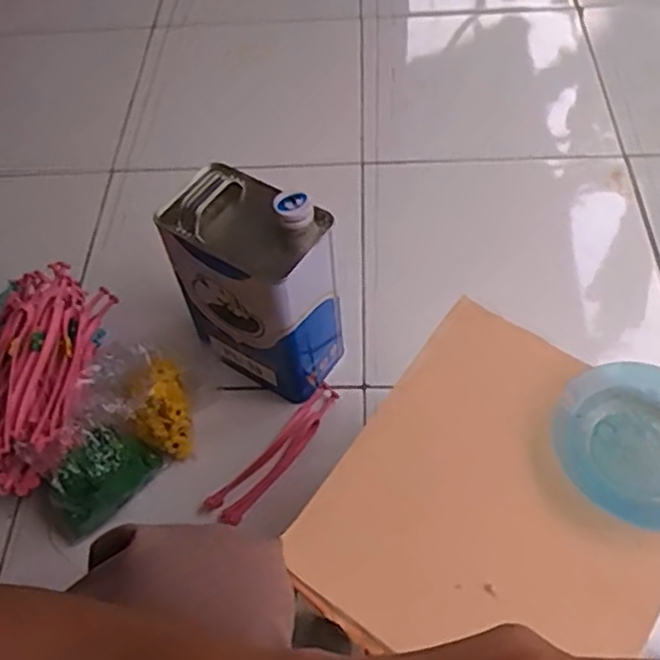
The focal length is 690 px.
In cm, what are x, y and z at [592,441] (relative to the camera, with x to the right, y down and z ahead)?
(19.8, 8.5, 52.0)

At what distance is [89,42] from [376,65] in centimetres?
53.8

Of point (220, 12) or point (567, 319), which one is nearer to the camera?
point (567, 319)

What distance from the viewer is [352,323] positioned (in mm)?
876

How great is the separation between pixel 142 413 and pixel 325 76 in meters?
0.705

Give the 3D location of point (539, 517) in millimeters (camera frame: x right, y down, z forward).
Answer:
(151, 135, 498)

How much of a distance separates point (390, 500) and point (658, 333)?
25.48 inches

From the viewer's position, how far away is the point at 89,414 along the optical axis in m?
0.712

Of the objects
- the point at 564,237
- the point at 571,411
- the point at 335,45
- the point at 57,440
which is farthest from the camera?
the point at 335,45

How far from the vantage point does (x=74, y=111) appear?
1389 millimetres

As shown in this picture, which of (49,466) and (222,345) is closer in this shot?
(49,466)

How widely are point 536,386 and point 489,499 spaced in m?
0.097

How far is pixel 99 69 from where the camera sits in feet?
4.367

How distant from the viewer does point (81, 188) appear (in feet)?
3.649

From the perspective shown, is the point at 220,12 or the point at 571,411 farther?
the point at 220,12

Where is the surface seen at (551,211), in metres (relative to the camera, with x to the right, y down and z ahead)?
(0.333, -0.179, 1.036)

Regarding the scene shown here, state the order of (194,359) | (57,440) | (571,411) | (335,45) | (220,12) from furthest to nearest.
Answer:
(220,12) → (335,45) → (194,359) → (57,440) → (571,411)

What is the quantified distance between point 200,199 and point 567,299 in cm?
60.8

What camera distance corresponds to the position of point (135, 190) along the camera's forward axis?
3.437 ft

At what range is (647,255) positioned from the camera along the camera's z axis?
99.6 cm

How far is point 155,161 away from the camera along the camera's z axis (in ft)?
3.508

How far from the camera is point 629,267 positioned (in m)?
1.005

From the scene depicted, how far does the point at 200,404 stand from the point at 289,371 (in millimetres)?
122
